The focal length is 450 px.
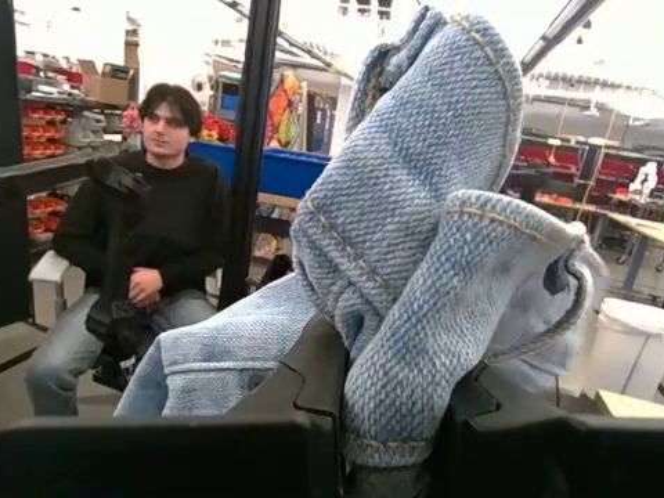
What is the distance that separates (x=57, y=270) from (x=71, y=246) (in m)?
0.153

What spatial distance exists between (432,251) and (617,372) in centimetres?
286.8

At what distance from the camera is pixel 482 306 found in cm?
7.6

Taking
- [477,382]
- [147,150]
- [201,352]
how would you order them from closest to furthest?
1. [477,382]
2. [201,352]
3. [147,150]

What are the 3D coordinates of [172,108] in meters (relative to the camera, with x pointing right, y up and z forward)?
(-0.529, 0.464, 1.469)

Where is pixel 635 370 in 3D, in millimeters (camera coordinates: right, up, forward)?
(1623, -648, 2378)

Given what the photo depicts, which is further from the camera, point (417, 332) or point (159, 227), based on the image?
point (159, 227)

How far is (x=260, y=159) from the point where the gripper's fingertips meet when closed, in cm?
60.9

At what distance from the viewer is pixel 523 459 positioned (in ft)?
0.165

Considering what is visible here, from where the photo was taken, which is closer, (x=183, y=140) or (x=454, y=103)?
(x=454, y=103)

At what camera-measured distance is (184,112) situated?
4.908 ft

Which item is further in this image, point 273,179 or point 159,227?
point 273,179

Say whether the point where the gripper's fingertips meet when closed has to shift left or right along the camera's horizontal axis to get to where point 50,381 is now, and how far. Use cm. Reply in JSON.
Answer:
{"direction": "left", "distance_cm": 80.5}

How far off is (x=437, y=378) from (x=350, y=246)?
0.090 feet

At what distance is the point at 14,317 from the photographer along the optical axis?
259.0 centimetres

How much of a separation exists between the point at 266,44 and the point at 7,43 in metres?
2.171

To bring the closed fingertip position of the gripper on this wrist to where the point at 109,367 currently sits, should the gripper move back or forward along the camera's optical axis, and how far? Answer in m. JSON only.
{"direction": "forward", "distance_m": 0.788}

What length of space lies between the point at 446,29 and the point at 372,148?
0.026 metres

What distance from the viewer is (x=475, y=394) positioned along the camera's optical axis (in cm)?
6.7

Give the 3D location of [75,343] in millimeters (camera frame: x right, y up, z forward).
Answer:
(-746, -275, 1280)

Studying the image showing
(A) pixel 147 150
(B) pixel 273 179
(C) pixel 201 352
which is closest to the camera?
(C) pixel 201 352

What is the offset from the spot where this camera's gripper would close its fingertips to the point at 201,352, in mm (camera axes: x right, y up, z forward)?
(-48, -12, 23)

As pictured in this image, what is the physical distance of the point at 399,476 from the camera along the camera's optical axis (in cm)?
7.3

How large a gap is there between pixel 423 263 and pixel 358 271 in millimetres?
12

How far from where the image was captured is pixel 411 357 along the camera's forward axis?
0.071 metres

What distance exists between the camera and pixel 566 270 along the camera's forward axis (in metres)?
0.089

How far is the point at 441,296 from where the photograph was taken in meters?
0.074
